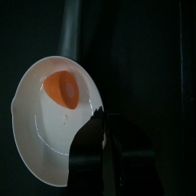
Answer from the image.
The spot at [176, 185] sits 16.3cm from the camera.
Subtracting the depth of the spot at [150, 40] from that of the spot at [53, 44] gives 2.8cm.
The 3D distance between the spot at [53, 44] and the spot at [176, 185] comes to 23.6cm.
